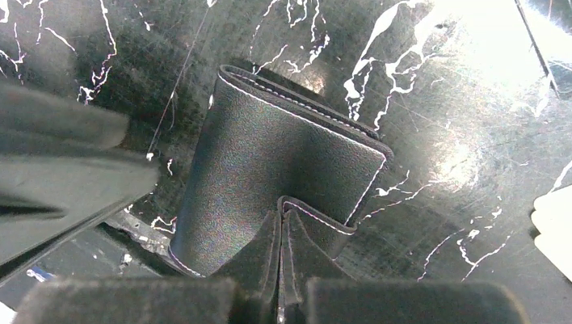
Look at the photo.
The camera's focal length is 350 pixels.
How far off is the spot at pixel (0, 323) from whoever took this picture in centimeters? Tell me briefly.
About 28.2 cm.
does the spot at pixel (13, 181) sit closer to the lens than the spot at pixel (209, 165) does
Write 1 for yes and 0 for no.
1
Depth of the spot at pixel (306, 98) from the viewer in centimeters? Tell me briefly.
Roughly 14.9 cm.
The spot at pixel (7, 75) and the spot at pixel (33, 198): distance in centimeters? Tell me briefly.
Best guess: 11.0 cm.
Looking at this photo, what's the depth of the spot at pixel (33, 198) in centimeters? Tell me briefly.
11.3 cm, roughly.
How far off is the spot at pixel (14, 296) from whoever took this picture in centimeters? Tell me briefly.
Roughly 26.1 cm.
